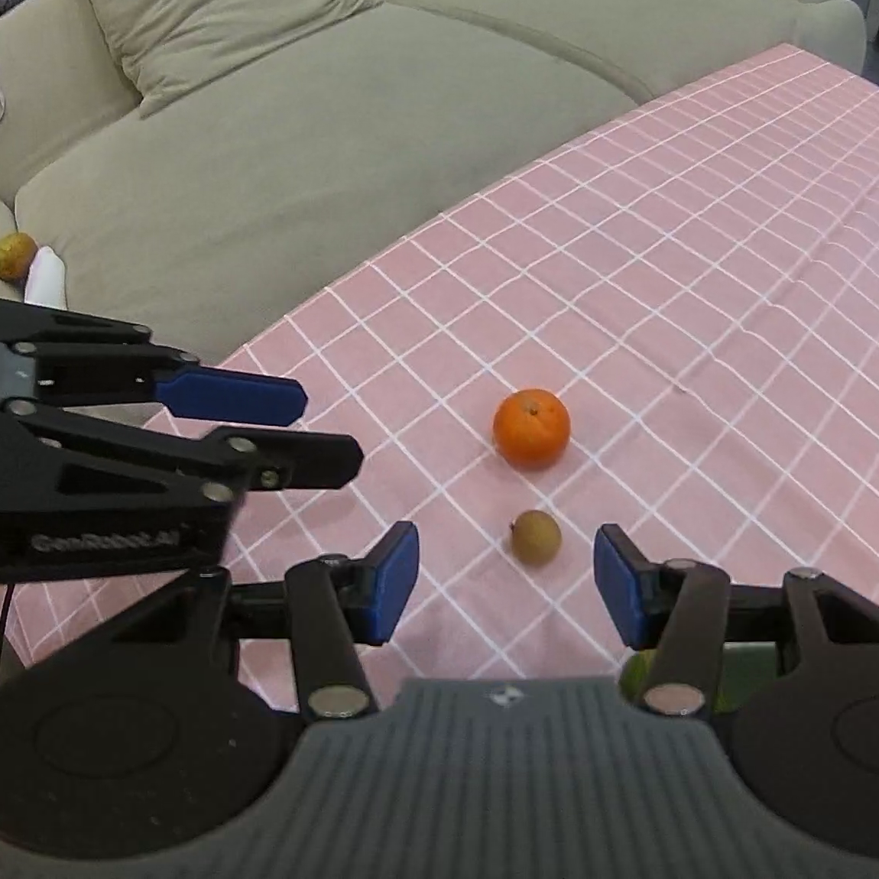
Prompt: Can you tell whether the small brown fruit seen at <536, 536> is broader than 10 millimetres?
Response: Yes.

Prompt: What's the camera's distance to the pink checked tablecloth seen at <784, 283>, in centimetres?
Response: 40.8 centimetres.

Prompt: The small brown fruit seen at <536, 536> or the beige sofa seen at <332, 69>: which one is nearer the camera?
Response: The small brown fruit.

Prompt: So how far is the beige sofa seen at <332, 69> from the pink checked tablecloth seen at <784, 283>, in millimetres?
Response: 603 millimetres.

